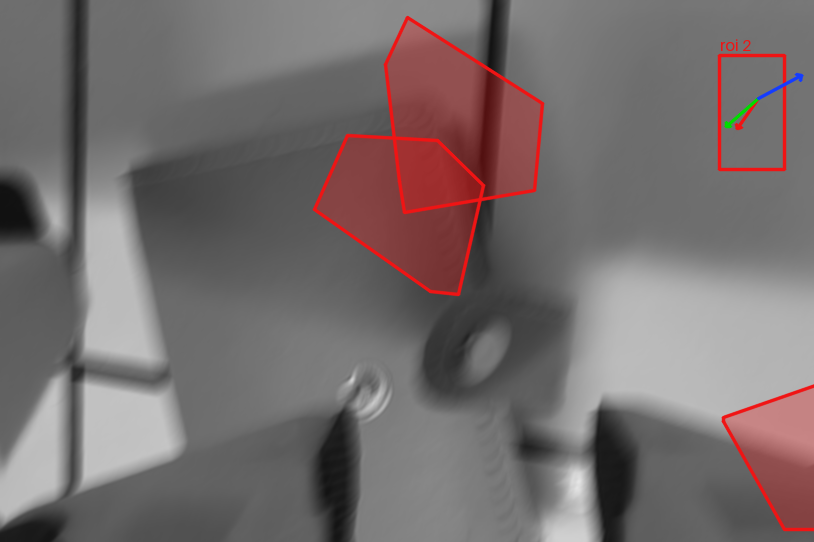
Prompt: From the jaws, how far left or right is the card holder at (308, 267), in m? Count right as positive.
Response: -0.031

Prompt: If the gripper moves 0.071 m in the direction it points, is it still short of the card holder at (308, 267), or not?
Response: No

